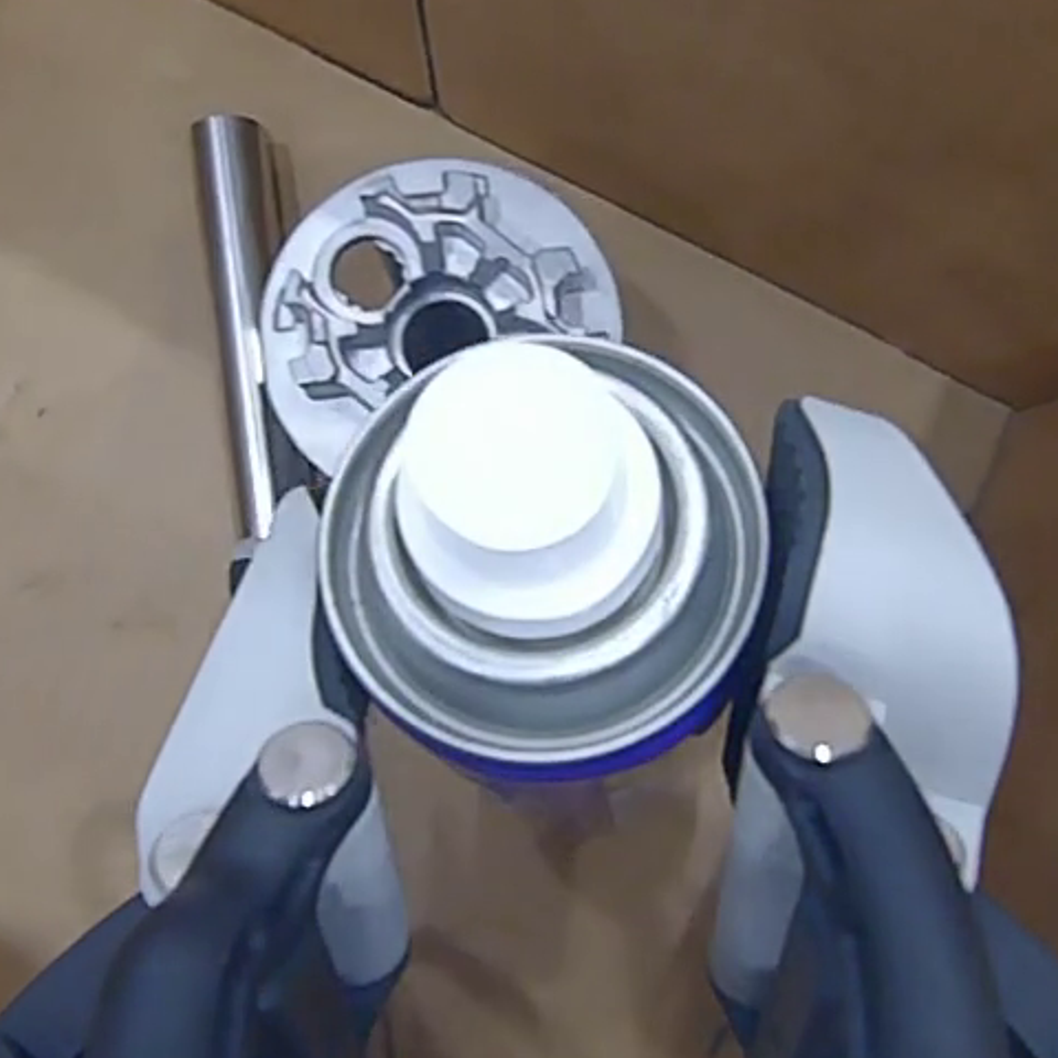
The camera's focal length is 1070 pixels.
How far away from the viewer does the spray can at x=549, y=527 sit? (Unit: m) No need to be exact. Looks like 0.09m.
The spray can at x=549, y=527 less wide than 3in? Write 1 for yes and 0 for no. 1
